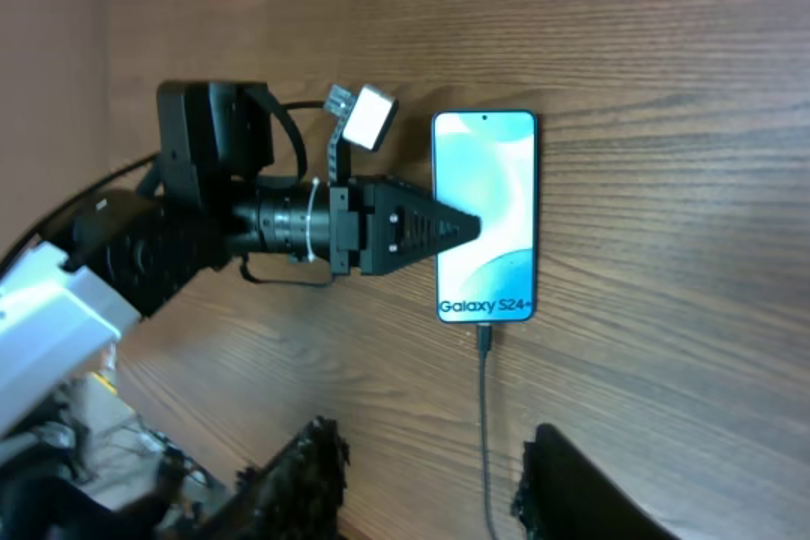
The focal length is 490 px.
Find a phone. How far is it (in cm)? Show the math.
Position in the image: (485, 140)
Opposite edges: (484, 111), (484, 321)
Apparent size = 321 - 111 = 210 px
Physical size ≈ 15.9 cm
Distance from the camera = focal length * physical size / apparent size = 490 * 15.9 / 210 = 37.1 cm
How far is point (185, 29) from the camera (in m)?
0.620
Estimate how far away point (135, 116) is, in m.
0.719
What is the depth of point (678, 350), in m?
0.324
